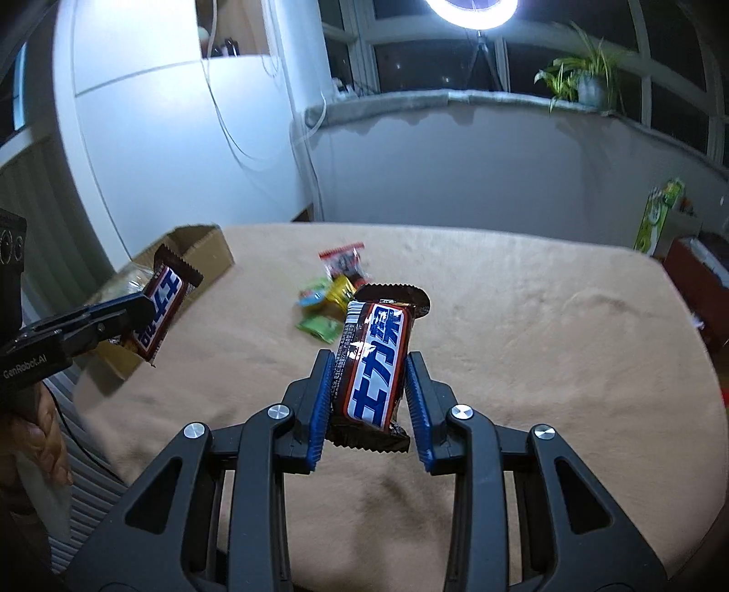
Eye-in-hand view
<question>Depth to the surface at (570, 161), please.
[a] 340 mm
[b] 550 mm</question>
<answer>[b]</answer>
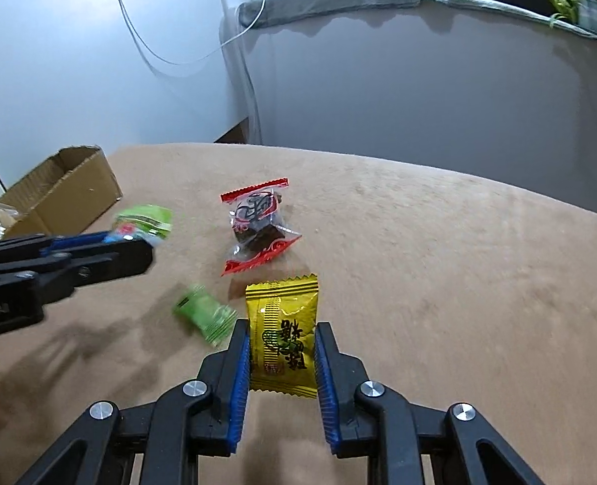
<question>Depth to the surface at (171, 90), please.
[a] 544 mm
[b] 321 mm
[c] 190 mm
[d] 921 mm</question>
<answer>[a]</answer>
